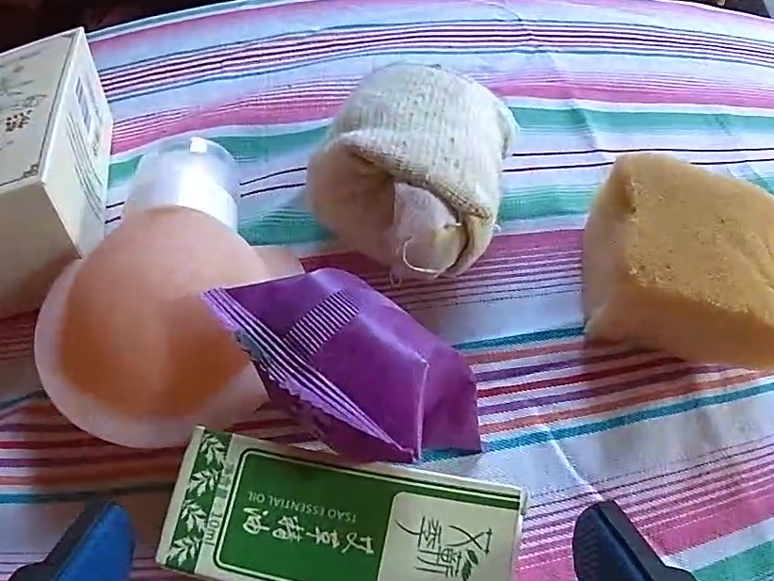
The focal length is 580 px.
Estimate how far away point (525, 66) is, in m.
0.234
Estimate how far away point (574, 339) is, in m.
0.162
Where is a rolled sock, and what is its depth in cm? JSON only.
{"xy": [423, 164], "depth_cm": 14.4}
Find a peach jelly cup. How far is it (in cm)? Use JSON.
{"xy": [140, 343], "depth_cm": 12.7}
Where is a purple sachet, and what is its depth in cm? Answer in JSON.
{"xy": [357, 376], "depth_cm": 11.2}
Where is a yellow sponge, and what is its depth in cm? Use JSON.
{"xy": [696, 258], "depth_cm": 13.5}
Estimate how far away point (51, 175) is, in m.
0.139
